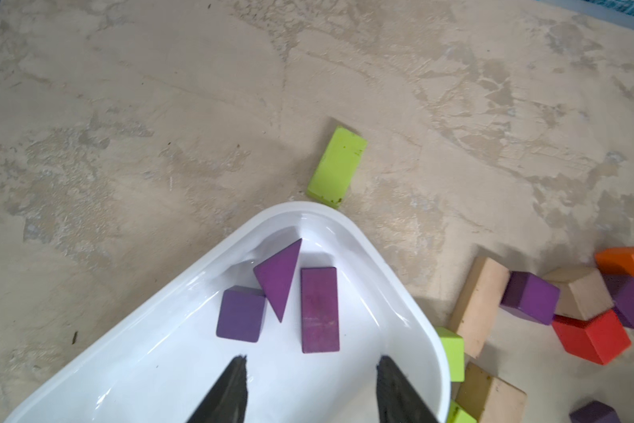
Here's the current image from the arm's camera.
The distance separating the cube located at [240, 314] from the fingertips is 10 centimeters.
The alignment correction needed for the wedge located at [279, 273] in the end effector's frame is 2 centimeters to the left and 3 centimeters down.
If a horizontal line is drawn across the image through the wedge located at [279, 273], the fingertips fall below it.
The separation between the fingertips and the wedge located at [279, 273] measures 10 centimeters.
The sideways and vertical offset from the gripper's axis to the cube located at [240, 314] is 5 centimeters to the left and 5 centimeters down.
